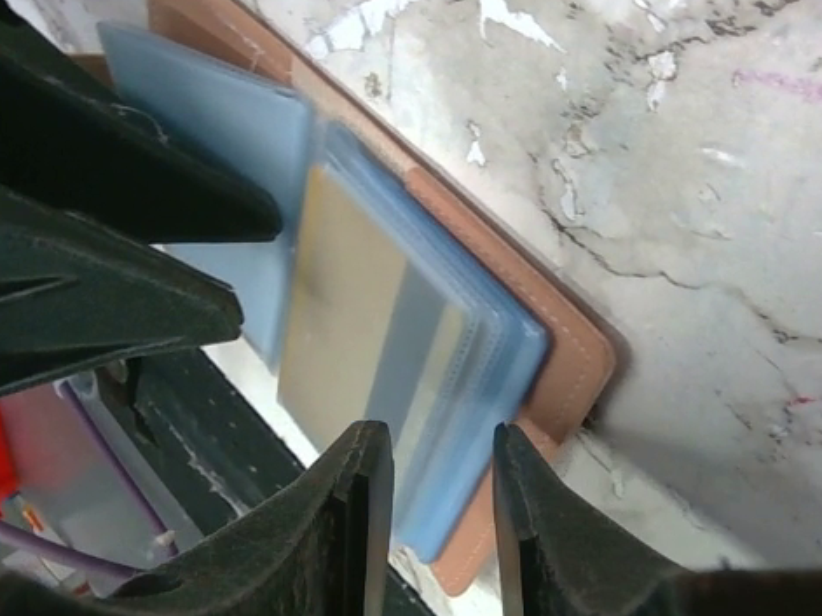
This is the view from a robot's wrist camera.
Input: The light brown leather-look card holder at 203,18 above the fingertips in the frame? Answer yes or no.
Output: Yes.
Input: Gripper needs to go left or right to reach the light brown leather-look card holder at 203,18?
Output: For the light brown leather-look card holder at 203,18, it's left.
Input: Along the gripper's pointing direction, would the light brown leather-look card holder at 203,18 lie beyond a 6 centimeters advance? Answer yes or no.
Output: Yes.
